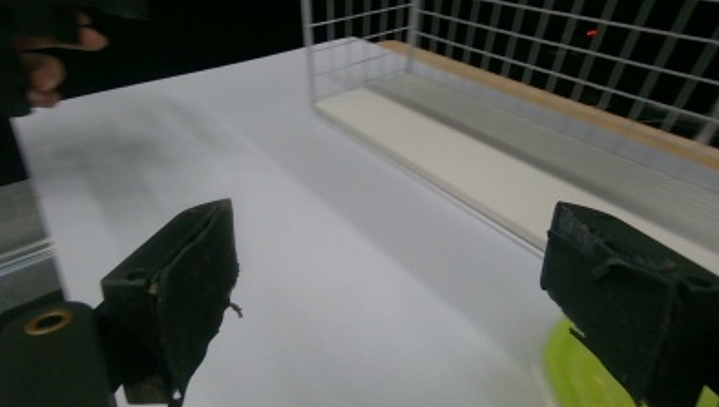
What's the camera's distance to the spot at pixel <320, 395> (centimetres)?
20.4
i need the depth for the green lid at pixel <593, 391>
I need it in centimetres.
20.6
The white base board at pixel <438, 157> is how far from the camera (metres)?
0.362
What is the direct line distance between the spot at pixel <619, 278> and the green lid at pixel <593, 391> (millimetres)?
175
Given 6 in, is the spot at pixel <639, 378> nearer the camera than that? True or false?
True.
